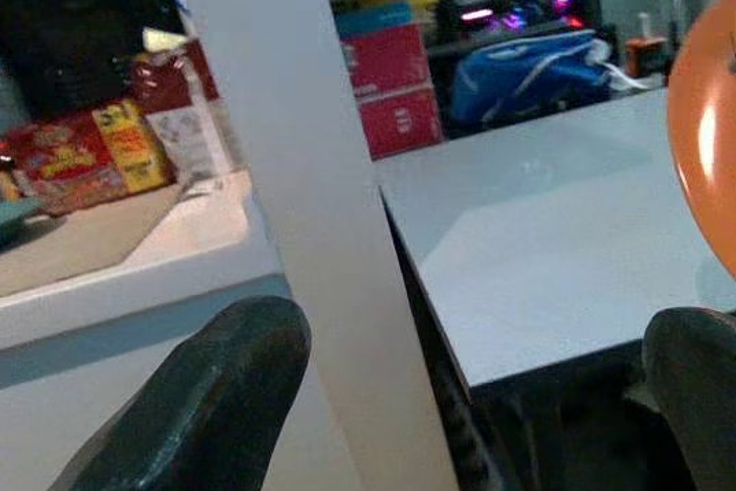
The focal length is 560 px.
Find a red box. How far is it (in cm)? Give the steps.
Location: (387, 61)
Endpoints: (380, 31), (393, 90)
Size in the image = √((393 − 380)² + (90 − 31)²) = 60 px
Actual size ≈ 9.4 cm
Depth = focal length × actual size / size in the image = 560 × 9.4 / 60 = 87.7 cm
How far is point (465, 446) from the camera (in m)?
0.618
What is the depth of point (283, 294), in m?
0.469
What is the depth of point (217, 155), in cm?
73.4
